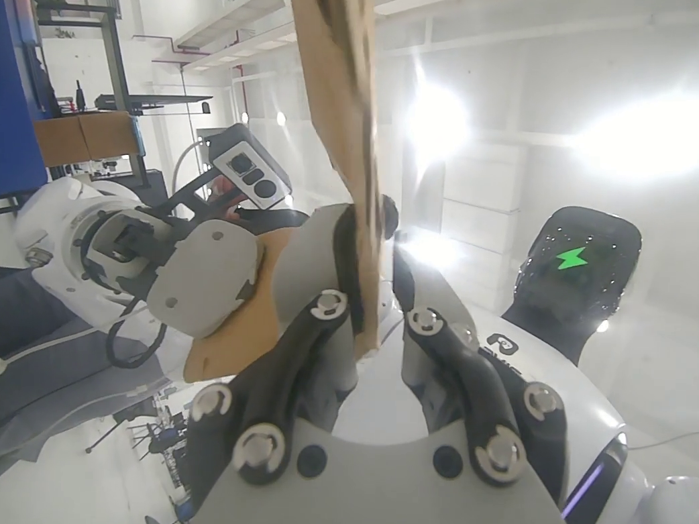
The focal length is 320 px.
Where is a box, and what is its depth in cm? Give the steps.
Location: (102, 135)
Edges: (85, 114), (91, 159)
Apparent size = √((91 − 85)² + (159 − 114)²) = 45 px
True size ≈ 8.3 cm
Depth = focal length × true size ÷ apparent size = 320 × 8.3 ÷ 45 = 59.0 cm
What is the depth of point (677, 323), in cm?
266.8
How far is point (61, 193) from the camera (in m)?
0.254
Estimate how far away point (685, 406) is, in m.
2.670
